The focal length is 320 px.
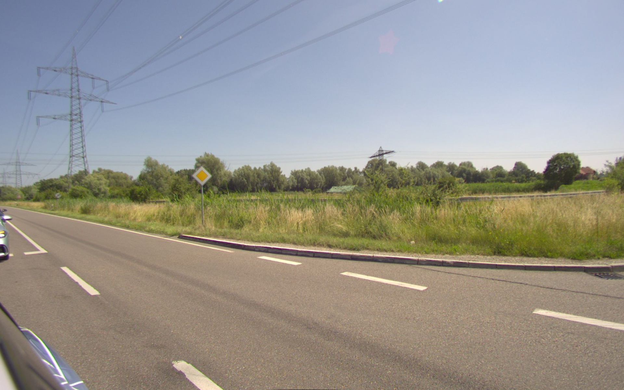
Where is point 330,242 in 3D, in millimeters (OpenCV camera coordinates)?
(639, 1310, 8895)

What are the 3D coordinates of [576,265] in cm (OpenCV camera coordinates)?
(514, 132, 619)

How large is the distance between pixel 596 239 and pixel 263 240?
8.32 m

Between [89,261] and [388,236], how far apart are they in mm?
7858

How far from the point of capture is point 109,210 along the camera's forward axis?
2749cm

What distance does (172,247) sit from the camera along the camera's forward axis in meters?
10.4

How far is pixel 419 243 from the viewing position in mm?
8680

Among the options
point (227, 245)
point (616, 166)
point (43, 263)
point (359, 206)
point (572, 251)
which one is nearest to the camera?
point (572, 251)

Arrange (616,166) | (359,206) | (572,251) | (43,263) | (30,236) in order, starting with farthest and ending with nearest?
(616,166), (30,236), (359,206), (43,263), (572,251)

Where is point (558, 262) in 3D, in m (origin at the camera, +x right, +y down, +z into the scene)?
(5.12, 1.35, 6.60)

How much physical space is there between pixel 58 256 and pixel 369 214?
373 inches

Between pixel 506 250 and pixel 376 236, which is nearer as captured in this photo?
pixel 506 250

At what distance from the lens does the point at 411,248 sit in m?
8.06

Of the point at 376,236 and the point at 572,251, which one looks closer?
the point at 572,251

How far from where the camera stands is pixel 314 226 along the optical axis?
11.6 m

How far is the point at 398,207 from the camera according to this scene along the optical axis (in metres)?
11.8

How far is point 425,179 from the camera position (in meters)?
19.9

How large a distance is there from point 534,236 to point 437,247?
2.17 meters

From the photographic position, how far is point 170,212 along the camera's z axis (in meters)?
20.8

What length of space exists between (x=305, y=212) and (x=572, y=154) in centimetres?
7300

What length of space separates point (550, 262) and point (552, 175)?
237 ft

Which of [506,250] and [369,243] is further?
[369,243]

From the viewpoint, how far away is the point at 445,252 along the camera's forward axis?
7.70 m
